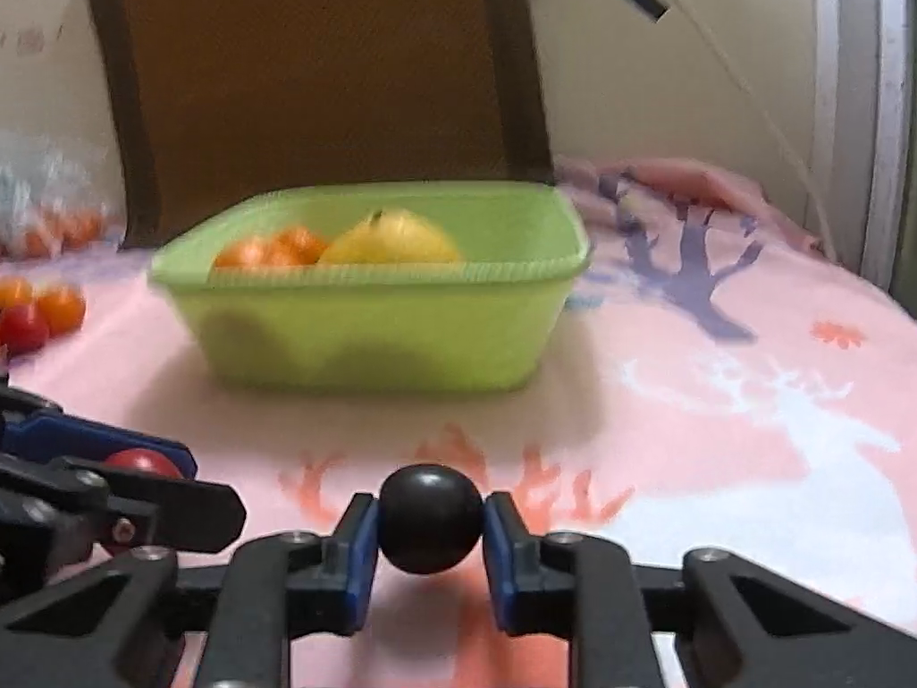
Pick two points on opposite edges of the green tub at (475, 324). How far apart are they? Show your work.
Actual span: about 14.9 cm
Edge pixels: (160, 287), (570, 287)
Span in the image = 570 - 160 = 410 px
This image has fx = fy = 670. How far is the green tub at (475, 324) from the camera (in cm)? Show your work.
Depth = focal length * actual span / span in the image = 670 * 14.9 / 410 = 24.3 cm
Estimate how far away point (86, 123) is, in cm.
56.9
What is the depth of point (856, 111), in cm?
46.5
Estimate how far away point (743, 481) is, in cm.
19.1
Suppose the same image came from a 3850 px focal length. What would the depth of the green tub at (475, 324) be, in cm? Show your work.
Depth = focal length * actual span / span in the image = 3850 * 14.9 / 410 = 139.9 cm
